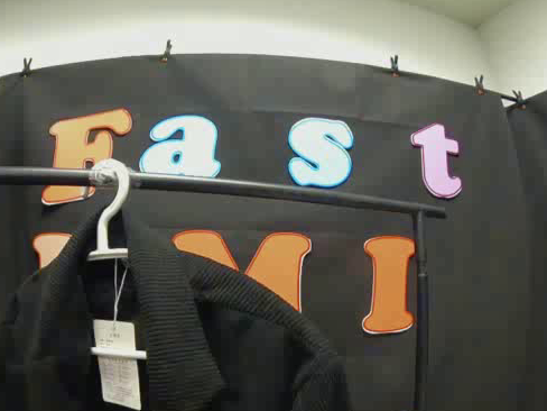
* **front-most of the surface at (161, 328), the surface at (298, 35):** The surface at (161, 328).
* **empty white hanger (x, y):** Not in this picture.
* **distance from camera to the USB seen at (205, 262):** Not in the image.
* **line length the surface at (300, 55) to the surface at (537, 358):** 1.640 m.
